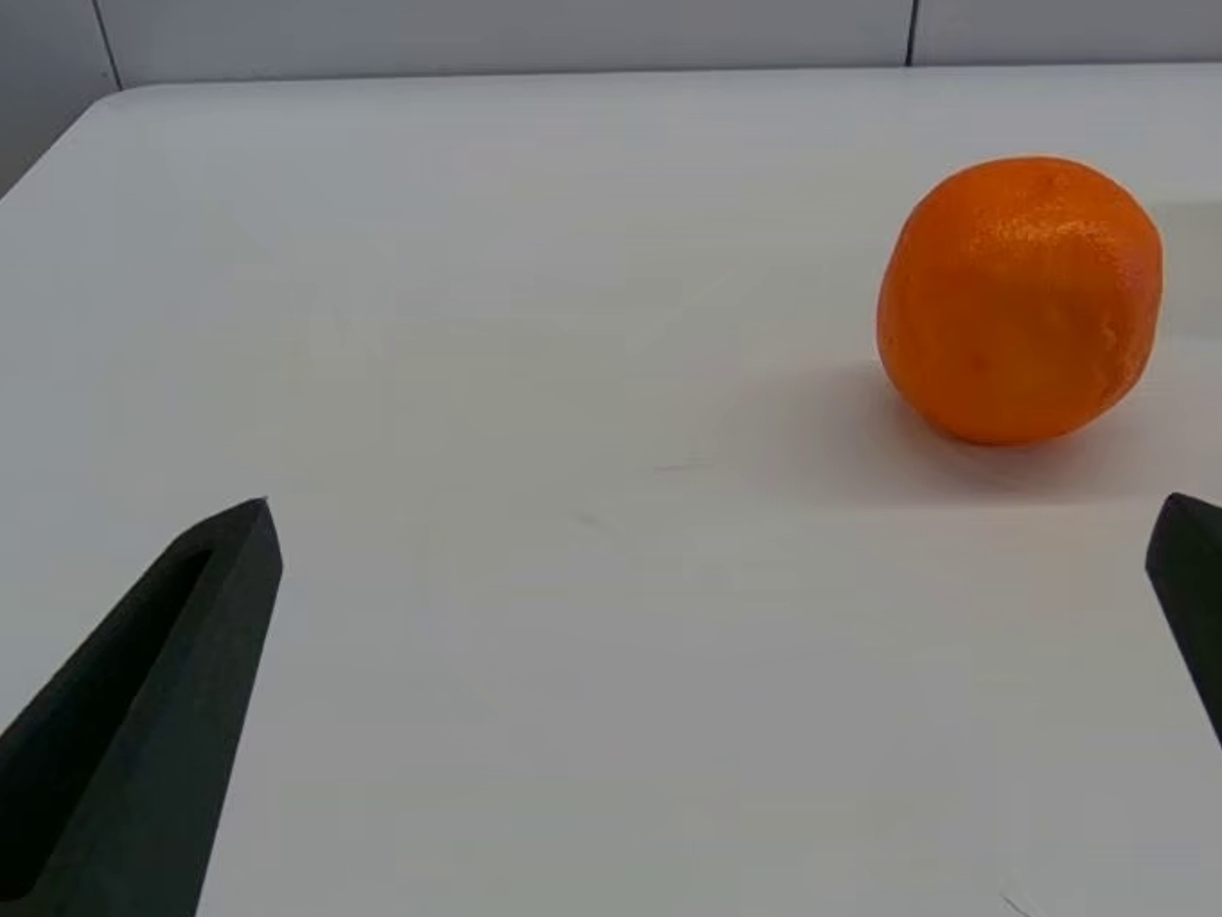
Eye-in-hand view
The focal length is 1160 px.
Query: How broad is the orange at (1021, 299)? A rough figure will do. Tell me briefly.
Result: 0.07 metres, roughly.
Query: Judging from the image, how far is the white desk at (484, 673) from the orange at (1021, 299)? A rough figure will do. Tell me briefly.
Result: Close to 0.16 metres.
